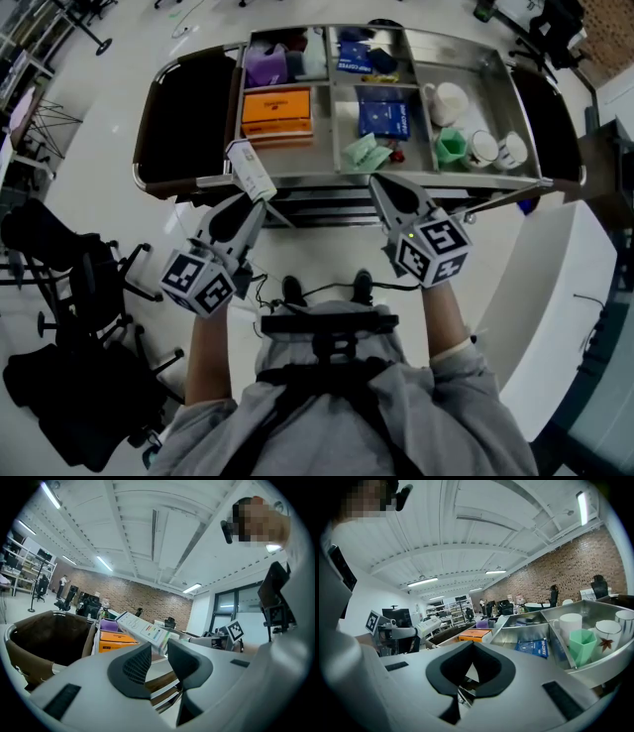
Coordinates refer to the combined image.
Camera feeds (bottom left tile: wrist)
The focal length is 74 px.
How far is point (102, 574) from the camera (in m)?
3.445
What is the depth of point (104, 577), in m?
3.473
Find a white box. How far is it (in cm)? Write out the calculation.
Position in the image: (142, 630)
Edges: (138, 639), (149, 622)
Apparent span = √((149 − 138)² + (639 − 622)²) = 20 px
Actual span ≈ 3.1 cm
Depth = focal length × actual span / apparent span = 74 × 3.1 / 20 = 11.5 cm
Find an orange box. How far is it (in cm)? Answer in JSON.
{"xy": [116, 641], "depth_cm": 23.6}
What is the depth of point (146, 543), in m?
1.699
